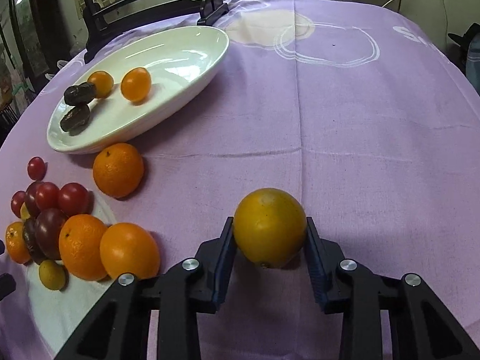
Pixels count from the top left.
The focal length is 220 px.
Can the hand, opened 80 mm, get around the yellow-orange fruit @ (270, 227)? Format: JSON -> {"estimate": true}
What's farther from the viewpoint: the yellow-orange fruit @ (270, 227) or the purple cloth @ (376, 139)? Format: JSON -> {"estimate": "purple cloth"}
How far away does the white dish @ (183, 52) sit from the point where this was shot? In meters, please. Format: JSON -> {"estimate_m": 0.262}
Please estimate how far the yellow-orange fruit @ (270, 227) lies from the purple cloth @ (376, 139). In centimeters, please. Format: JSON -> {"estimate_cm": 12.1}
